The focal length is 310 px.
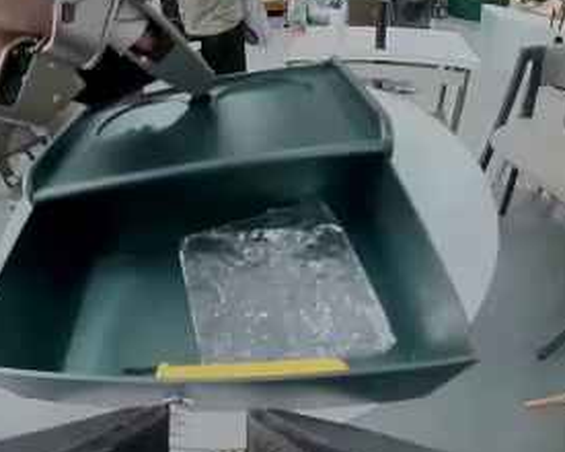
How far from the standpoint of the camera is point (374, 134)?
7.48 inches

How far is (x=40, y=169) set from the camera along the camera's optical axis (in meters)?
0.19

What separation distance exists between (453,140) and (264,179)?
232mm

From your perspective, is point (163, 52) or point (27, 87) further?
point (163, 52)

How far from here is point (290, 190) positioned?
21.2 cm

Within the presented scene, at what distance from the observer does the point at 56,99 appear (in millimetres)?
158

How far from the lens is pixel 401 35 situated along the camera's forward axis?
123.7 cm

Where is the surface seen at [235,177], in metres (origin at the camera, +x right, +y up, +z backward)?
(-0.030, 0.032, -0.198)

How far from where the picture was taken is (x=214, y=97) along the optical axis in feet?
0.82

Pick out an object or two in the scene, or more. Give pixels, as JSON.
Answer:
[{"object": "flat yellow strip", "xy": [249, 370]}, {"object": "crinkled clear plastic bag", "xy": [286, 286]}]

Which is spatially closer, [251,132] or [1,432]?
[251,132]

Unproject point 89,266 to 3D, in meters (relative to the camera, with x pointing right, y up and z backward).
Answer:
(-0.161, -0.032, -0.224)

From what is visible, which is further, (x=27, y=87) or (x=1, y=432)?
(x=1, y=432)

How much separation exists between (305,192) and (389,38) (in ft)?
4.37

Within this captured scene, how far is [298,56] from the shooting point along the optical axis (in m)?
1.16

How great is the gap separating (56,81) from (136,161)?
0.07 meters

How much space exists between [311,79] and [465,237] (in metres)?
0.17

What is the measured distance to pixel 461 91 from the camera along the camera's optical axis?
1.10 meters
